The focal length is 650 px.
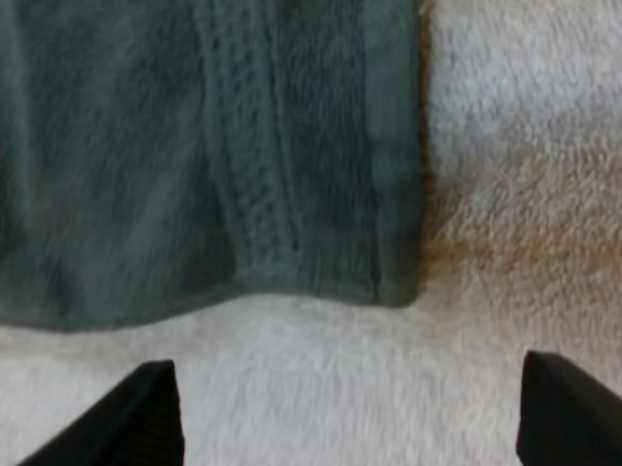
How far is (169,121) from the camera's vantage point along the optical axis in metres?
0.23

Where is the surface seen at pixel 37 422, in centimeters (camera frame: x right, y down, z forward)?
(-12.2, 8.5, 29.6)

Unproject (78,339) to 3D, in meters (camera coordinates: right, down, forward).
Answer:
(-0.097, 0.044, 0.274)

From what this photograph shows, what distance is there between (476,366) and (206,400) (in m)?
0.11

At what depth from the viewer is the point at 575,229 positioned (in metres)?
0.19

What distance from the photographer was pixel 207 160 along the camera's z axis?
0.23m

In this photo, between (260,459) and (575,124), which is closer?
(575,124)

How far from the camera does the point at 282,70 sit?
20.9cm

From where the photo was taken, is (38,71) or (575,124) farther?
(38,71)

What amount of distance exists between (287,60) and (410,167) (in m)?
0.05

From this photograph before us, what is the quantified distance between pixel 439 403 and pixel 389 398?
1.7 cm

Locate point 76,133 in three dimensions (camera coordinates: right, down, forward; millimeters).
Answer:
(-88, -37, 249)

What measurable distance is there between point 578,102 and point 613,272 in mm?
49

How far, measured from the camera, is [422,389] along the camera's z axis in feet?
0.71

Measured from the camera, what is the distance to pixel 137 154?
241 mm

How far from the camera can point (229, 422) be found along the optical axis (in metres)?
0.25

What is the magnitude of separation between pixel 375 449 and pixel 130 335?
0.11 metres

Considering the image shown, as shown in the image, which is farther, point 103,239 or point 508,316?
point 103,239

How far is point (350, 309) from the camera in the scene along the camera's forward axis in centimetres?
22.1

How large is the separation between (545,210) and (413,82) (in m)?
0.05

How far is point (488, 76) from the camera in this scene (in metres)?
0.19
